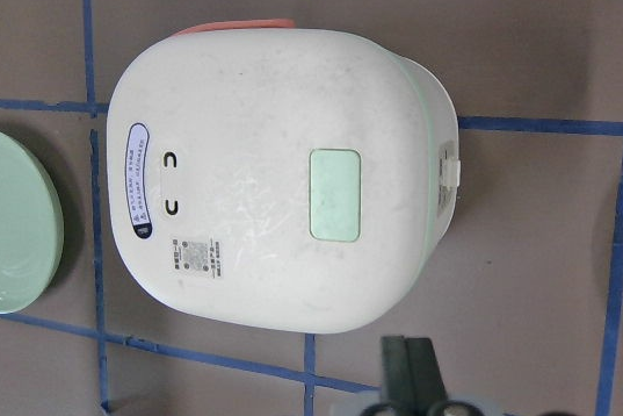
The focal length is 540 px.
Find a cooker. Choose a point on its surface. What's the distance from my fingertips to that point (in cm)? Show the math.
Where the fingertips would meet: pixel (405, 370), depth ≈ 16.0 cm
Cooker: pixel (283, 187), depth ≈ 26.9 cm
Ahead = object depth - fingertip depth = 26.9 - 16.0 = 10.9 cm
Right of the fingertips ≈ -5.3 cm
Down from the fingertips ≈ -5.2 cm
Total distance = √(ahead² + right² + down²) = √(10.9² + (-5.3)² + (-5.2)²) = 13.2 cm
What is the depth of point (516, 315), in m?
0.430
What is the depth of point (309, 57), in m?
0.262
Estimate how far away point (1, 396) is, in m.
0.638
